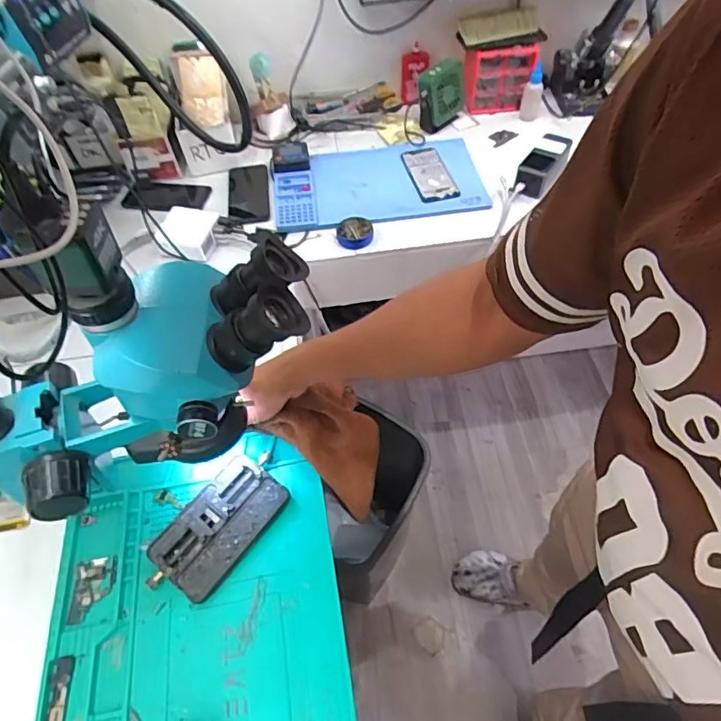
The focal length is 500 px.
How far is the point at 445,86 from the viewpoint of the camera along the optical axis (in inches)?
37.93

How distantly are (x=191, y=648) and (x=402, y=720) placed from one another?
0.795 m

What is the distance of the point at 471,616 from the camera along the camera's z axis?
1204 mm

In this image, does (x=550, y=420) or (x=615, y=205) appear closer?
(x=615, y=205)

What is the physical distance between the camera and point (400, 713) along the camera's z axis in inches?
42.82

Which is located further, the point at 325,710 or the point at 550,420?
the point at 550,420

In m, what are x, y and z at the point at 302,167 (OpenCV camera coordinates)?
(-0.106, -0.352, 0.913)

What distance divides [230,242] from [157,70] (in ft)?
1.207

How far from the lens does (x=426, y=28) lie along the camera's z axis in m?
0.993

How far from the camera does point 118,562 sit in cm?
55.5

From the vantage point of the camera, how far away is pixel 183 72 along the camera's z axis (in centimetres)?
85.3

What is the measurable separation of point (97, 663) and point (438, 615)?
0.901 metres

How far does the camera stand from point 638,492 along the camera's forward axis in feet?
1.066

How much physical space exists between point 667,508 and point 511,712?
1068 millimetres

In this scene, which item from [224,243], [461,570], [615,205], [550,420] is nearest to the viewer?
[615,205]

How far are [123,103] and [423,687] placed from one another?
129.9 cm

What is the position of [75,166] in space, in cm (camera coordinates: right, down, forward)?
(-50.5, -34.4, 88.5)

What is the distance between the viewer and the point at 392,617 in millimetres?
1209

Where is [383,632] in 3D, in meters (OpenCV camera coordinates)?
(0.055, 0.646, 1.188)

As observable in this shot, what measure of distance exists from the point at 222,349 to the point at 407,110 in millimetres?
834

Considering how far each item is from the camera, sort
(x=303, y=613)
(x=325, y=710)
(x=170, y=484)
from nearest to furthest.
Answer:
(x=325, y=710)
(x=303, y=613)
(x=170, y=484)

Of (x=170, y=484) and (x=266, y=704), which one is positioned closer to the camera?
(x=266, y=704)

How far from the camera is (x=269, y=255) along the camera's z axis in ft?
1.349
